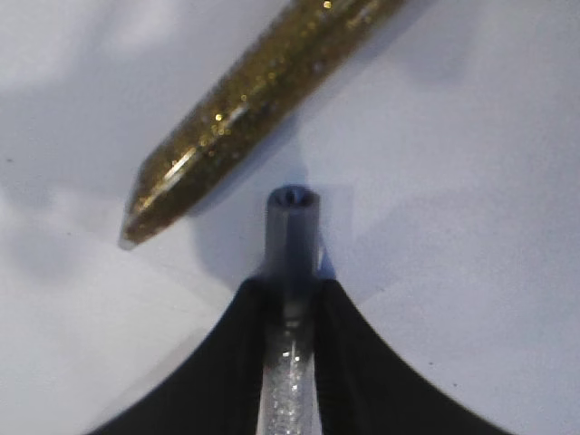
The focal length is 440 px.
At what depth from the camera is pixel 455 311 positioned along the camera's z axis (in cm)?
12.3

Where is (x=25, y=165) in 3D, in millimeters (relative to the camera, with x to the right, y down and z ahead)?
(-59, -8, 99)

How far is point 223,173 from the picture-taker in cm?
8.9

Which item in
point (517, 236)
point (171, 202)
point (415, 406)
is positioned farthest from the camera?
point (517, 236)

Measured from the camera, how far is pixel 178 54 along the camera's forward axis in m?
0.09

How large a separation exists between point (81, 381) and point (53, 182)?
7.0 centimetres

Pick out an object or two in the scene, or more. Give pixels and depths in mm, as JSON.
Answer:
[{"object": "silver tube", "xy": [292, 236], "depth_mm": 98}]

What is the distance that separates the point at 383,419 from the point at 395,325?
0.07 metres

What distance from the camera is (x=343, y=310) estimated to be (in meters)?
0.10

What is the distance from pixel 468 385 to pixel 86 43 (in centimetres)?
13.9

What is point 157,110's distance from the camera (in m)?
0.09

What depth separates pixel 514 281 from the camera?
0.12 meters

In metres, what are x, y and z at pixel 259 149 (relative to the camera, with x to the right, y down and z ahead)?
(-0.007, -0.011, 0.097)

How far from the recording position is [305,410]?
0.411ft

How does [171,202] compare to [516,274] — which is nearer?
[171,202]

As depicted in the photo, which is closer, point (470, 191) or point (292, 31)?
point (292, 31)

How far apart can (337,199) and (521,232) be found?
0.152ft

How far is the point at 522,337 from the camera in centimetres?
12.9
